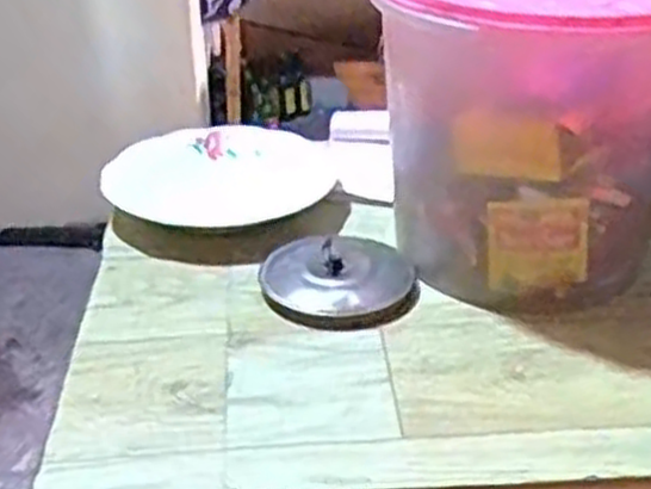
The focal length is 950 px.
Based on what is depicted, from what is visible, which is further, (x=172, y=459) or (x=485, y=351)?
(x=485, y=351)

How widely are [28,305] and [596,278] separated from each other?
2212 mm

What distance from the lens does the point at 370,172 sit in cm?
99.9

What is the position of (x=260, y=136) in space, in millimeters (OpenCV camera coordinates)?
(-67, -112, 987)

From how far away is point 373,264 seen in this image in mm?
750

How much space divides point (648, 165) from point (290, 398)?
322 mm

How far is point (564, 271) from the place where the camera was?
2.377 ft

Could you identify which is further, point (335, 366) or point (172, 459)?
point (335, 366)

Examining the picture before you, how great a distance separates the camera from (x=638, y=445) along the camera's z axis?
59.7cm

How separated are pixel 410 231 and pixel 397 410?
18.1cm

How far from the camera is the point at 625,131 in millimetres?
691

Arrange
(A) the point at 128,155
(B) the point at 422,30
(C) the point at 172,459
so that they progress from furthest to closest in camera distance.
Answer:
(A) the point at 128,155
(B) the point at 422,30
(C) the point at 172,459

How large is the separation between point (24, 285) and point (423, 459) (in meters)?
2.307

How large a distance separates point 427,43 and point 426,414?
26.0 centimetres

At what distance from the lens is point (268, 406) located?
2.101 feet

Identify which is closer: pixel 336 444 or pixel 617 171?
pixel 336 444

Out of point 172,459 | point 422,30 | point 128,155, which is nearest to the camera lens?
point 172,459

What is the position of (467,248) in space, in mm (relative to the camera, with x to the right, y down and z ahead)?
(111, 3, 736)

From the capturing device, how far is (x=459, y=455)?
0.594 metres

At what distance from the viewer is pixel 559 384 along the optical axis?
655 mm

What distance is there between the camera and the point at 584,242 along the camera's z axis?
70.2 cm

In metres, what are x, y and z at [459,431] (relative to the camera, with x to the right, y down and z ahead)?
(0.087, 0.121, 0.617)

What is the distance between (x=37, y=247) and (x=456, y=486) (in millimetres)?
2476
